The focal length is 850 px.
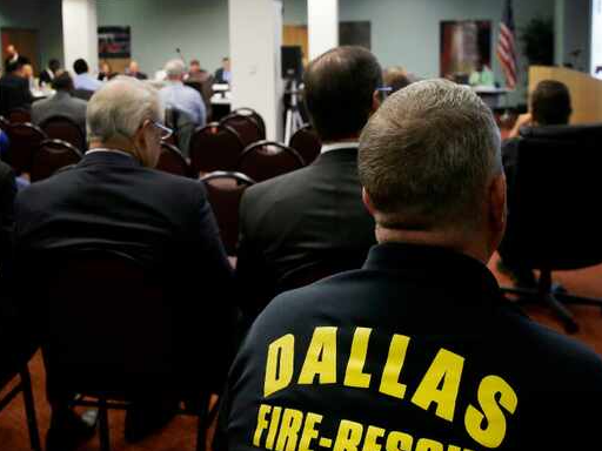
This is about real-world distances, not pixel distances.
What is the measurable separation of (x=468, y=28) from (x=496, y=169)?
19946 mm

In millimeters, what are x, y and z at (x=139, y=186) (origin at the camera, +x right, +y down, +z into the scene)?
(-420, -102, 2197)

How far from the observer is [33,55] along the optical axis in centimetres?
2173

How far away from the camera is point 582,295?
4.73 m

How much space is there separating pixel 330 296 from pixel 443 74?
790 inches

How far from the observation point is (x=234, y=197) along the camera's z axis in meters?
3.52

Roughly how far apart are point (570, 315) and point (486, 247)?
3.39 metres

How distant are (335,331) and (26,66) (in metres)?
11.6

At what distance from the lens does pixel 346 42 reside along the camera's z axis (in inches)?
807

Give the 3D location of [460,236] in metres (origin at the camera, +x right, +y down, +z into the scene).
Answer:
(0.19, 0.01, 1.04)

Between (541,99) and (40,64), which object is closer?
(541,99)

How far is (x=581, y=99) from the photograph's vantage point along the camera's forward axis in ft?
35.0

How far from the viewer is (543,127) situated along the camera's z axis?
12.7ft

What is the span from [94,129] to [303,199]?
28.1 inches

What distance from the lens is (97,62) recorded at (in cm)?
1788

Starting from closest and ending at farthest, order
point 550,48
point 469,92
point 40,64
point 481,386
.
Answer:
point 481,386, point 469,92, point 550,48, point 40,64

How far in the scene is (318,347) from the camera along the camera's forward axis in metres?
1.00

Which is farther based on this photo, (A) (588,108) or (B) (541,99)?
(A) (588,108)

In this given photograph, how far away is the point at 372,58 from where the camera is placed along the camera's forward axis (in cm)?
230

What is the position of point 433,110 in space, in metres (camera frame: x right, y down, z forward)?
(0.16, -0.14, 1.04)

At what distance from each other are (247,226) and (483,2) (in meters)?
18.9

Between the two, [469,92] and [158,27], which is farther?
[158,27]

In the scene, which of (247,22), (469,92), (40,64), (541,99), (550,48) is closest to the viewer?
(469,92)
